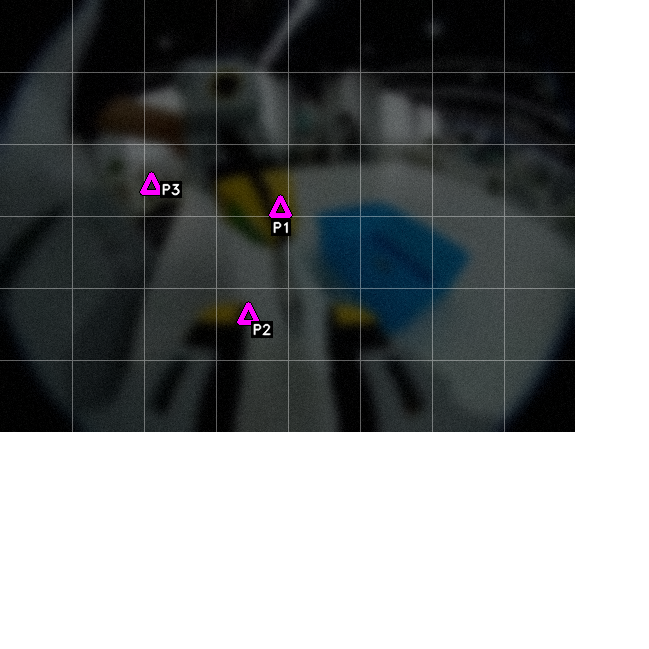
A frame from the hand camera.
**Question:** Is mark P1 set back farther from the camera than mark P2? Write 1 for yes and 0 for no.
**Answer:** 0

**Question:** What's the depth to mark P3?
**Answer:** Approximately 10.4 feet.

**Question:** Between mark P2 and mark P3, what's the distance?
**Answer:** Estimated: 13.9 feet.

